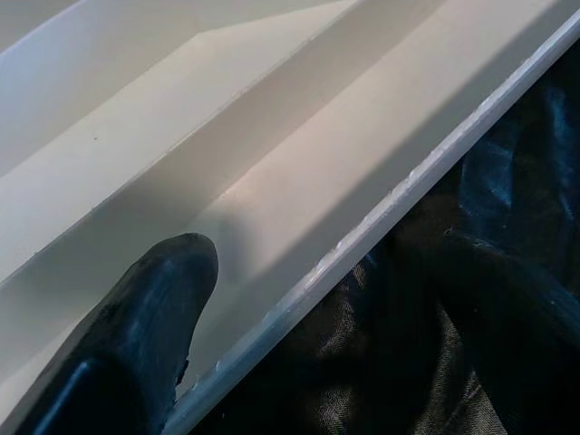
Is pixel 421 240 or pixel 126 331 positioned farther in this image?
pixel 421 240

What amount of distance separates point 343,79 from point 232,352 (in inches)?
5.14

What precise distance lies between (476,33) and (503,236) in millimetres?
96

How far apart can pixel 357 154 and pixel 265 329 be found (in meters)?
0.085

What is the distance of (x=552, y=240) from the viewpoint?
0.110 meters

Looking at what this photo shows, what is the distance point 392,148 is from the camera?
0.142 meters

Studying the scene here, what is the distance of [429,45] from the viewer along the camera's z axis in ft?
0.540

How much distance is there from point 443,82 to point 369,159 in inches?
1.84

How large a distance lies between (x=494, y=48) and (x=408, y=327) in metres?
0.119

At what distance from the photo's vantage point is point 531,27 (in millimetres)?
145

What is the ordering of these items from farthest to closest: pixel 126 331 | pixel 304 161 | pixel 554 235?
pixel 304 161, pixel 554 235, pixel 126 331

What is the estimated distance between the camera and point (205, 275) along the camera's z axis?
8.5 centimetres

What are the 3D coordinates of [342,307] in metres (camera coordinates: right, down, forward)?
(0.014, 0.029, 0.114)

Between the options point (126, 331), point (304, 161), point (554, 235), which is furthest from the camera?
point (304, 161)

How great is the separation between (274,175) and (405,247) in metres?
0.060

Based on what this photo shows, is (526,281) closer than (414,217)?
Yes

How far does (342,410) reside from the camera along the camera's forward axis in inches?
3.82

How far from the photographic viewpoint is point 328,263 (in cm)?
10.0

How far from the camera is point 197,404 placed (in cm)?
7.8

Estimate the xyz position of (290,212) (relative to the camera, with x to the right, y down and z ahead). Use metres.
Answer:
(-0.002, -0.001, 0.141)

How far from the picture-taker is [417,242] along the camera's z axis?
0.122 meters

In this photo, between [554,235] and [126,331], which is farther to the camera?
[554,235]

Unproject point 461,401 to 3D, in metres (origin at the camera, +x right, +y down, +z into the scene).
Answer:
(0.041, 0.047, 0.092)
